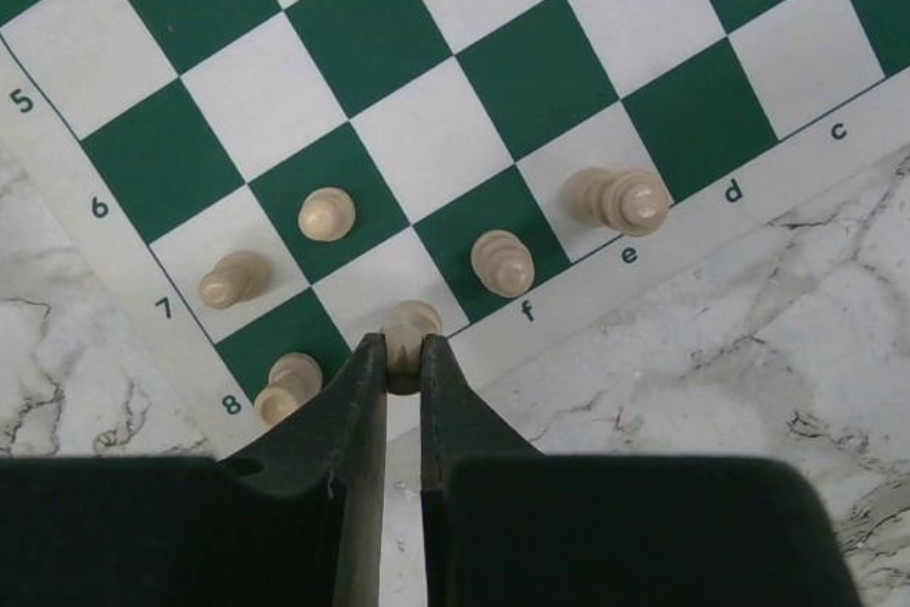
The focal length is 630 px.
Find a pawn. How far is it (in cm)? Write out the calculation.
Pixel: (501, 258)
Endpoints: (483, 284), (522, 245)
Apparent span = √((522 - 483)² + (284 - 245)²) = 55 px
Physical span ≈ 1.5 cm
Depth = focal length · physical span / apparent span = 630 · 1.5 / 55 = 17.2 cm
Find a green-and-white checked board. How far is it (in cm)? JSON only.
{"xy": [213, 64], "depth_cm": 18.5}
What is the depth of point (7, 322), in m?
0.197
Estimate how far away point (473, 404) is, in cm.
9.8
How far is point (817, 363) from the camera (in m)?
0.205
